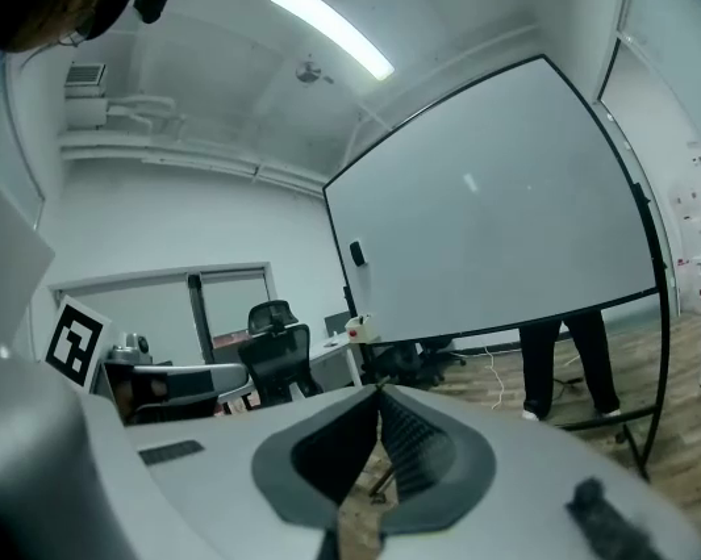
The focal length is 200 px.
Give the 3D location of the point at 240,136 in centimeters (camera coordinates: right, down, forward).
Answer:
(-148.5, -186.3, 216.6)

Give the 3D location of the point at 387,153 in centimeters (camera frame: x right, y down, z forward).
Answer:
(14.6, -55.5, 77.5)

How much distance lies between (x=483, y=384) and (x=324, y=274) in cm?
237.7

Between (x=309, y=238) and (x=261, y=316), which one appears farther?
(x=309, y=238)

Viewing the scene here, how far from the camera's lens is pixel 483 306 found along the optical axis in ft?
1.879

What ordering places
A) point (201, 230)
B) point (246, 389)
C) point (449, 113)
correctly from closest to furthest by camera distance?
point (449, 113) < point (246, 389) < point (201, 230)

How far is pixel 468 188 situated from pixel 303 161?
315.0cm

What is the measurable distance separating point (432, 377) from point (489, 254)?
6.002 feet

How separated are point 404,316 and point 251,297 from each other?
76.90 inches

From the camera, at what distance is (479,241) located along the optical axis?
0.566m

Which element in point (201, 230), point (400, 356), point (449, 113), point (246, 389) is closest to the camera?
point (449, 113)

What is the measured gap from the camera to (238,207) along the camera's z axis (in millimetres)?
2159

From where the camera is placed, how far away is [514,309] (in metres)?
0.500

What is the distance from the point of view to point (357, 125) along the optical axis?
2539 mm

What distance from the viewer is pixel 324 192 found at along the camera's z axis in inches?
42.74

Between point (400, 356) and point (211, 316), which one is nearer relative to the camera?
point (400, 356)

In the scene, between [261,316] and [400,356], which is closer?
[261,316]

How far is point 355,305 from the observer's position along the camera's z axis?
0.987 metres

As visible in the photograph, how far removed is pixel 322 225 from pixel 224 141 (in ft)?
5.950

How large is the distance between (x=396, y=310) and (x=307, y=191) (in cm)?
261.5

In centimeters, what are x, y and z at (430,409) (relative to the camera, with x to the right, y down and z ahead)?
(3.3, 5.7, 7.2)

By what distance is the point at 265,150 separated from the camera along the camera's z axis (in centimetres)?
254.5

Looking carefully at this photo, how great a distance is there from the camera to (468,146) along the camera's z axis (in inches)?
21.45
